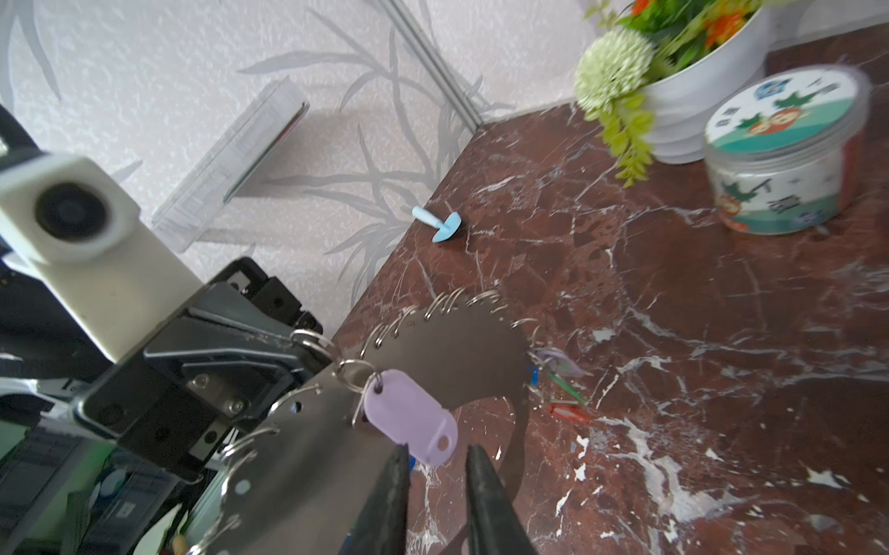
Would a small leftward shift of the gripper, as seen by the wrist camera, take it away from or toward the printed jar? Away from.
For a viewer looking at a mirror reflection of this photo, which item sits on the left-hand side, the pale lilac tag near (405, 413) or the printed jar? The printed jar.
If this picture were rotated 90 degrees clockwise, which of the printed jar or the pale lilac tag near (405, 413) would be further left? The pale lilac tag.
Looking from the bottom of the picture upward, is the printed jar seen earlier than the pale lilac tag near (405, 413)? No.
